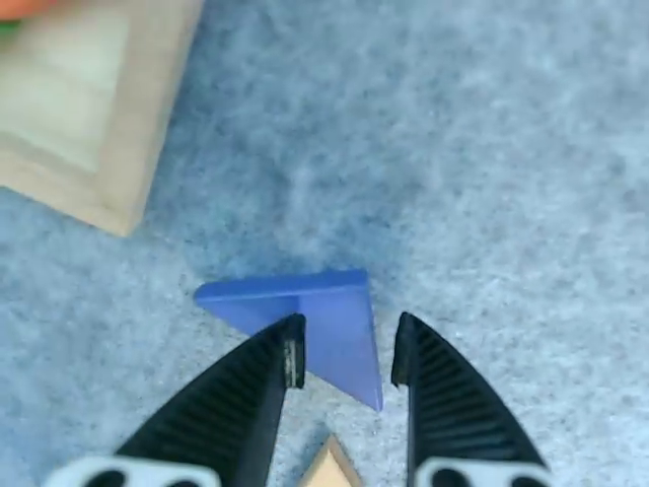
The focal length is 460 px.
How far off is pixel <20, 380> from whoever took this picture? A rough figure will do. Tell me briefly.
In this image, the depth of pixel <20, 380> is roughly 164 millimetres.
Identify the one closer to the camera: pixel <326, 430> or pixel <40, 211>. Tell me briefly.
Pixel <326, 430> and pixel <40, 211> differ in depth, and the closer of them is pixel <40, 211>.
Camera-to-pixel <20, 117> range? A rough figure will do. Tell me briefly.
The range from the camera to pixel <20, 117> is 112 millimetres.
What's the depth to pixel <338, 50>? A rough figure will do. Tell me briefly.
Along the camera's viewing axis, pixel <338, 50> is 97 millimetres out.
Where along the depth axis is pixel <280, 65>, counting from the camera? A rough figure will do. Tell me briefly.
Measured from the camera, pixel <280, 65> is 100 millimetres away.
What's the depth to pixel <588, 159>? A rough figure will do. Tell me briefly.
The distance between the lens and pixel <588, 159> is 103 millimetres.
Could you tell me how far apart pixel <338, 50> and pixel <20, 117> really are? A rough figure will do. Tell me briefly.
Pixel <338, 50> and pixel <20, 117> are 80 millimetres apart.
